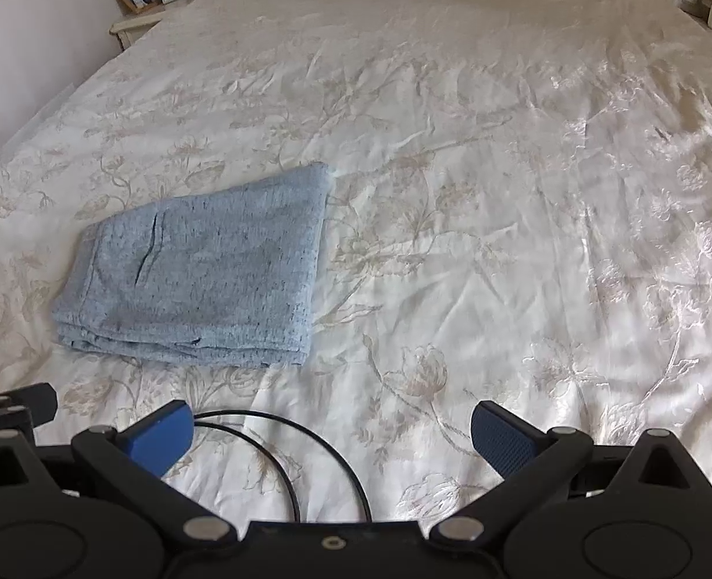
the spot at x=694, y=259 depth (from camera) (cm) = 37
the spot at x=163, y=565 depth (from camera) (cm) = 5
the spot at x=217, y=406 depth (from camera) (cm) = 33
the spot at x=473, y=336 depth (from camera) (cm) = 35
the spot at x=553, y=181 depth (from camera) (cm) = 45
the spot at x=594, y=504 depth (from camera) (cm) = 6
